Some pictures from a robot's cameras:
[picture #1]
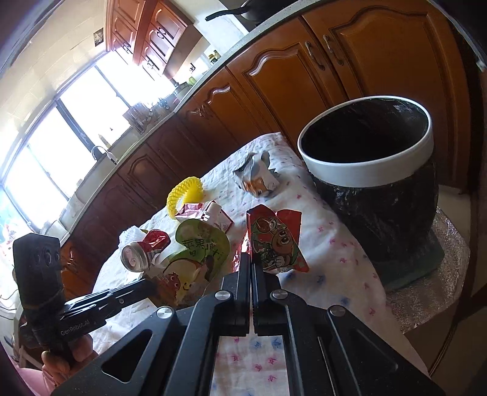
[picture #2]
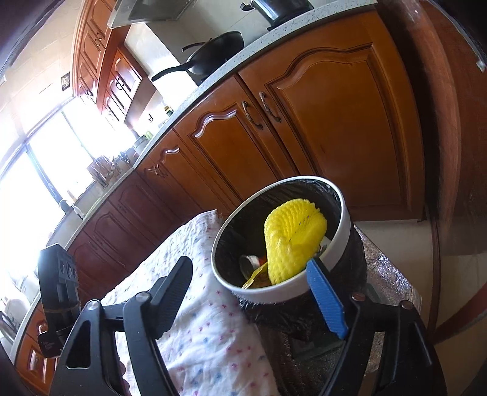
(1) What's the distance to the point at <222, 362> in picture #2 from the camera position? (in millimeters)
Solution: 151 millimeters
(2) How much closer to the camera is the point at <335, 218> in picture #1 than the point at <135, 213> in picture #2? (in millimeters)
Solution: 1193 millimeters
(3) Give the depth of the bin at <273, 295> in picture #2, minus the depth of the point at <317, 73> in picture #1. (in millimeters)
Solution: -302 millimeters
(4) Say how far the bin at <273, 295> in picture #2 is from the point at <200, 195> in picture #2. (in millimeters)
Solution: 1015 millimeters
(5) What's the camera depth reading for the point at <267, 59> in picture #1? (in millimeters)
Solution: 536 millimeters
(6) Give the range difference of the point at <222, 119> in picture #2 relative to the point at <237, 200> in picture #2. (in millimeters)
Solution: -354 millimeters
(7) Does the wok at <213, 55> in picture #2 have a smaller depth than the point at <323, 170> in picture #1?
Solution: no
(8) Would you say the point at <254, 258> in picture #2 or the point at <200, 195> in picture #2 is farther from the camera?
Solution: the point at <200, 195> in picture #2
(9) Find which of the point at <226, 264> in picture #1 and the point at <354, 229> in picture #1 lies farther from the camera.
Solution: the point at <226, 264> in picture #1
